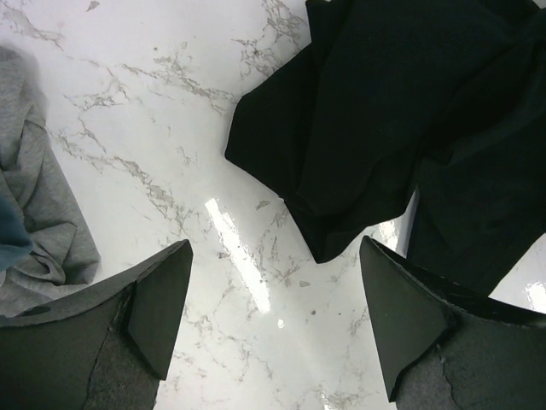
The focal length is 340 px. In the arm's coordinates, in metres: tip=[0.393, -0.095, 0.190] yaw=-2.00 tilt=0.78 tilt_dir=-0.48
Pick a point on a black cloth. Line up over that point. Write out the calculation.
Black cloth: pixel (398, 83)
Going straight down, the gripper lands at: (268, 207)
Error right in the picture ≈ 0.102 m
Error up in the picture ≈ 0.102 m
Picture right, in the arm's axes = (cos(yaw), sin(yaw)) = (cos(-2.00), sin(-2.00)) = (-0.416, -0.909)
Picture up, in the arm's axes = (-sin(yaw), cos(yaw)) = (0.909, -0.416)
Move = error right * picture right + error up * picture up = 0.102 * (-0.416, -0.909) + 0.102 * (0.909, -0.416) = (0.050, -0.135) m
Goal = tip + move = (0.393, -0.095) + (0.050, -0.135) = (0.443, -0.230) m
Length of the move = sqrt(0.050^2 + (-0.135)^2) = 0.144 m
Lined up before moving (within 0.02 m)? 0.144 >= 0.02, so no
